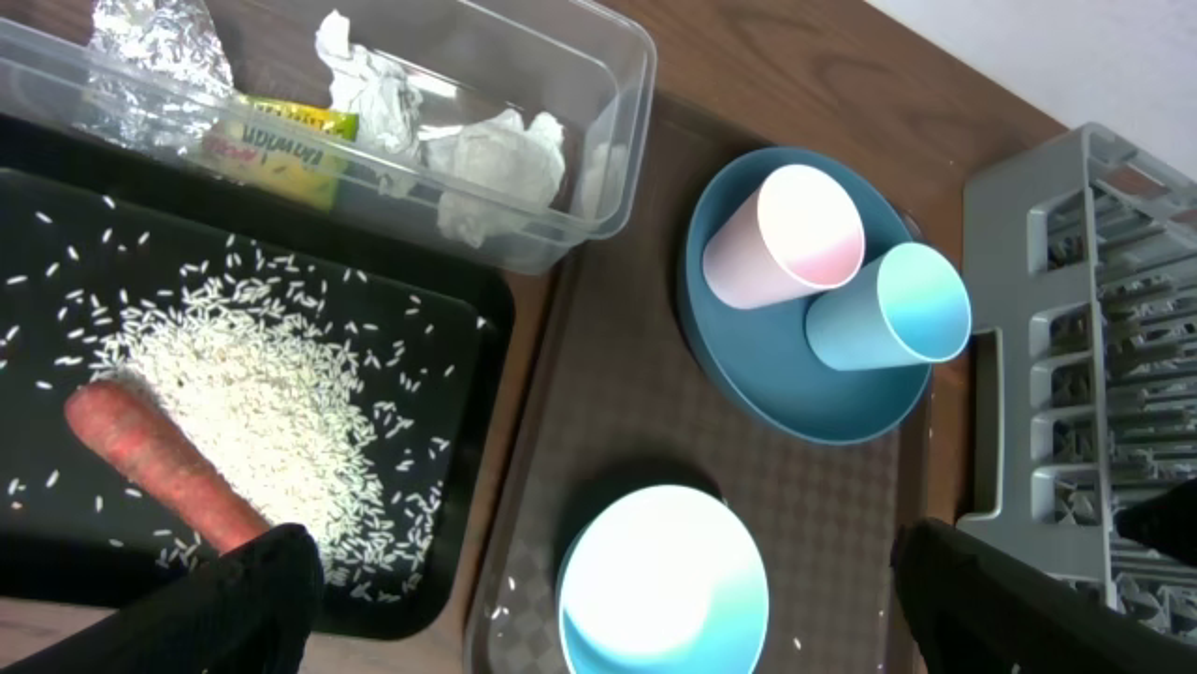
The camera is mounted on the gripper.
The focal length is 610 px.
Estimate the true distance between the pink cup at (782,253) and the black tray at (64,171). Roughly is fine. 375 millimetres
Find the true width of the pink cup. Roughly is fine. 94 millimetres
